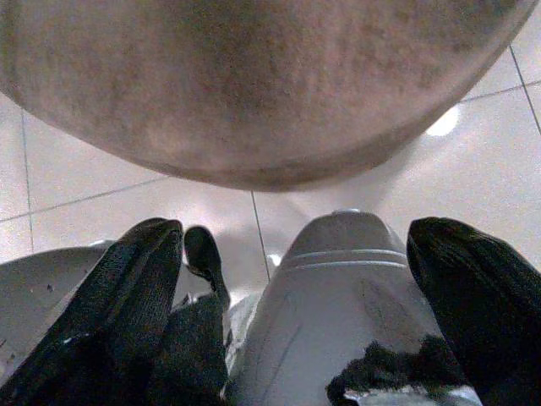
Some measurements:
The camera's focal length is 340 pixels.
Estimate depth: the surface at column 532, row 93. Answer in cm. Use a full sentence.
Along the camera's viewing axis, the surface at column 532, row 93 is 60.9cm out.
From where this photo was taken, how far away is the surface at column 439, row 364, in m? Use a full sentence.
The z-distance from the camera to the surface at column 439, row 364 is 0.083m.
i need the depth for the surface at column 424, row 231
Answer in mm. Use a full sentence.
Seen from the camera, the surface at column 424, row 231 lies at a depth of 94mm.
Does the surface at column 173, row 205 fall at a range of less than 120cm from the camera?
yes
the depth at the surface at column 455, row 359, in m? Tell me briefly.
The depth of the surface at column 455, row 359 is 0.083m.
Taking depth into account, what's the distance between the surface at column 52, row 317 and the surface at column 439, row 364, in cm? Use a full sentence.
The actual distance between the surface at column 52, row 317 and the surface at column 439, row 364 is close to 8.6cm.
